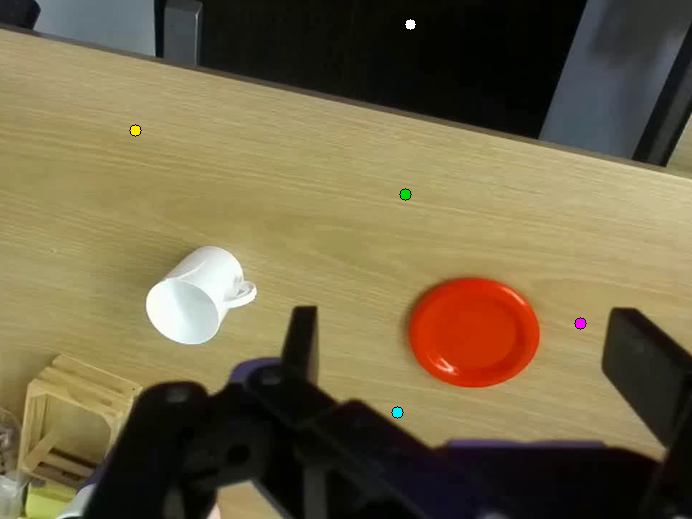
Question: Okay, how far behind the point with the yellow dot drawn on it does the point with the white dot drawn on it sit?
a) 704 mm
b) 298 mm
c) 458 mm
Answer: c

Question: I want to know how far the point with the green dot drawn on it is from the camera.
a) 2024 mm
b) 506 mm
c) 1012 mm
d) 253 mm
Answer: b

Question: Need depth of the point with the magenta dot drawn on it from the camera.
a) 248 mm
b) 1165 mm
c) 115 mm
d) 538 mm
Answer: d

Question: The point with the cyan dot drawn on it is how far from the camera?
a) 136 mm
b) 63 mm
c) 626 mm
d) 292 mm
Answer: c

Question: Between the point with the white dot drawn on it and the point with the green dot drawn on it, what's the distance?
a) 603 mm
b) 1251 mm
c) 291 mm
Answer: a

